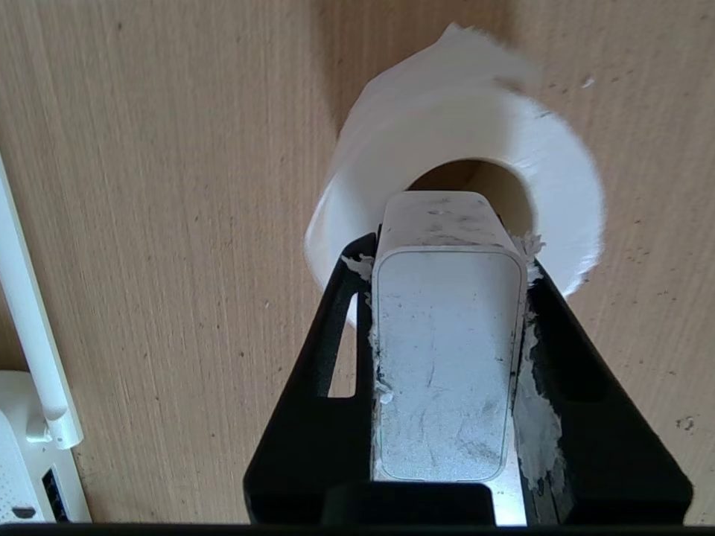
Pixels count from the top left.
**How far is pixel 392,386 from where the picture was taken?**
4.3 inches.

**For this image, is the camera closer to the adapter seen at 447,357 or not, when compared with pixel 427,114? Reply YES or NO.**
YES.

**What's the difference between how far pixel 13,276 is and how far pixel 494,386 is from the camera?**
6.9 inches.

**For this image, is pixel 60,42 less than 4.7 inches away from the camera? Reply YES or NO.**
NO.

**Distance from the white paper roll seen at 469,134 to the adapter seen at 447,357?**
2.6 inches.

